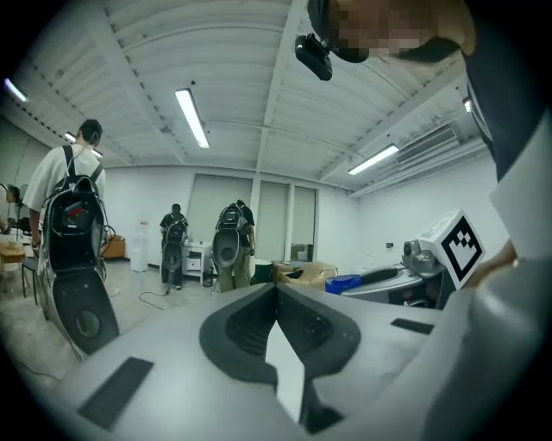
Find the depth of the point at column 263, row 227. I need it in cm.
356.5cm
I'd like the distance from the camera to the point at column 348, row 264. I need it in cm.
379.0cm
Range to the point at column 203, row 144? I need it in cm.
203.6cm
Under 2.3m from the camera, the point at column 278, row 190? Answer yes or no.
No
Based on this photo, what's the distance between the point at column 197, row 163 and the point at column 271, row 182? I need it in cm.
212.0cm
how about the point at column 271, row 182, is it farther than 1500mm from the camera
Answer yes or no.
Yes
